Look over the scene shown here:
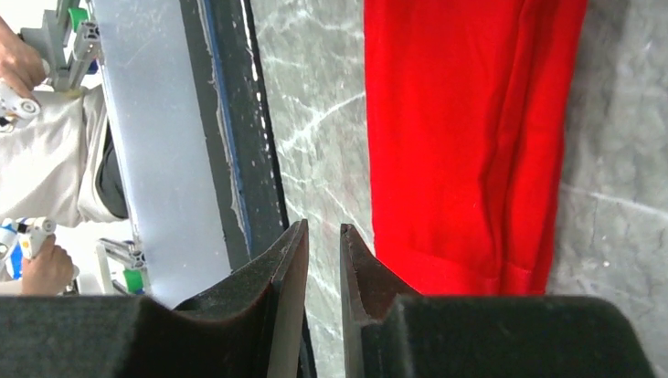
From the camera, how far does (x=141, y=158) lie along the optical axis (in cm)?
62.2

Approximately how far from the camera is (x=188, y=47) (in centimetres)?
40.2

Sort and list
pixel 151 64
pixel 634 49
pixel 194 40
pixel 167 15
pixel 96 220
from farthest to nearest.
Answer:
pixel 96 220 → pixel 151 64 → pixel 167 15 → pixel 194 40 → pixel 634 49

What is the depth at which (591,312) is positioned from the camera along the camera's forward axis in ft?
0.11

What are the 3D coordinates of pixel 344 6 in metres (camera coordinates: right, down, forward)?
(0.006, -0.109, 0.234)

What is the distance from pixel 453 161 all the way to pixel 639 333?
94 millimetres

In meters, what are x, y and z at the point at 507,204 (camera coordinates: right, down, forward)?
(0.068, 0.006, 0.155)

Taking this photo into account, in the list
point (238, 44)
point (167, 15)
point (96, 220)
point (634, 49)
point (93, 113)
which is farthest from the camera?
point (96, 220)

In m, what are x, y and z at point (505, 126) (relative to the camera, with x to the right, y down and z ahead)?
(0.063, -0.023, 0.145)

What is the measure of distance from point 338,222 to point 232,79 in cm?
17.1

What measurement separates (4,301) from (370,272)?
2.82 inches

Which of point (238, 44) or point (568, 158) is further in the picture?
point (238, 44)

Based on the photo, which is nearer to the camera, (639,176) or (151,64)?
(639,176)

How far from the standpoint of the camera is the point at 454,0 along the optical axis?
0.16m

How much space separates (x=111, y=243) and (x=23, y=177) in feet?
0.81

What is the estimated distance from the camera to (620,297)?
0.15 metres

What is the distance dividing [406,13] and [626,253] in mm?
134

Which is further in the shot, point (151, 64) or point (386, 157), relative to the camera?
point (151, 64)

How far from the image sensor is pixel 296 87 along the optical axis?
283 mm

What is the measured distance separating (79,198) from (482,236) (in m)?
1.07

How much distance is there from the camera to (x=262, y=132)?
0.33 metres

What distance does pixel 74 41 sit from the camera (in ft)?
2.48

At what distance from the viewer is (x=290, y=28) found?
278mm
